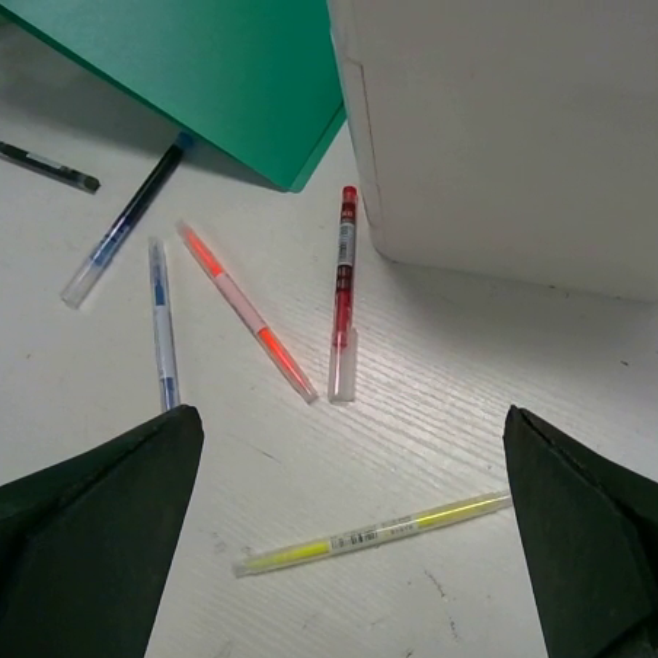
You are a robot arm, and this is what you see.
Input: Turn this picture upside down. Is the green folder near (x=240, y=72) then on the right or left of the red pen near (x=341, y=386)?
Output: right
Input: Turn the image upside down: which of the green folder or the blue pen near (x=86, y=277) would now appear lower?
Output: the green folder
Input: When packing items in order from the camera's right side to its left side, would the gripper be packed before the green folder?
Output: yes
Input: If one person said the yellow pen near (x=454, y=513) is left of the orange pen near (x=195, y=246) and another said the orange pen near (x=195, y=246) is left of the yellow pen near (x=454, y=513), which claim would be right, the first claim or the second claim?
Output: the second claim
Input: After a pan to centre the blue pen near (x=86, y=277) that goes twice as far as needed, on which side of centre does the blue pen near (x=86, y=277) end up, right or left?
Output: right
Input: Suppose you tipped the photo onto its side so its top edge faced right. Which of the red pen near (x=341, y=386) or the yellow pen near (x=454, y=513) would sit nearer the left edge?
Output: the yellow pen
